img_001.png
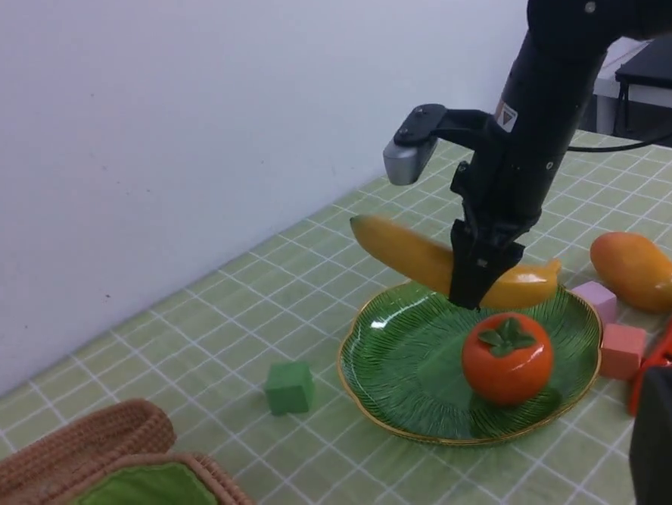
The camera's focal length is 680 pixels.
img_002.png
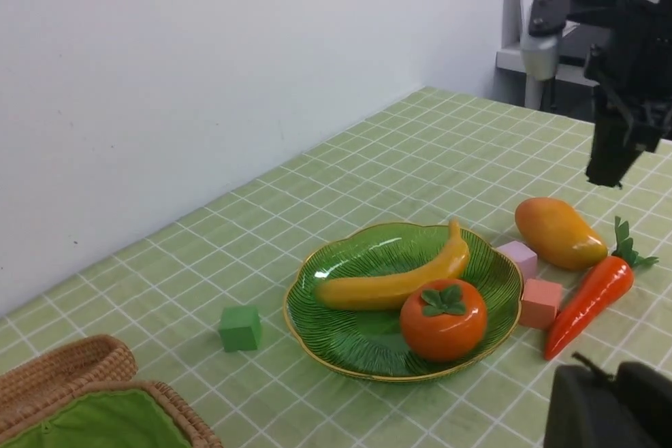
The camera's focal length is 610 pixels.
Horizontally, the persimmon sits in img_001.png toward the right.
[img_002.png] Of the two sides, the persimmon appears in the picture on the right.
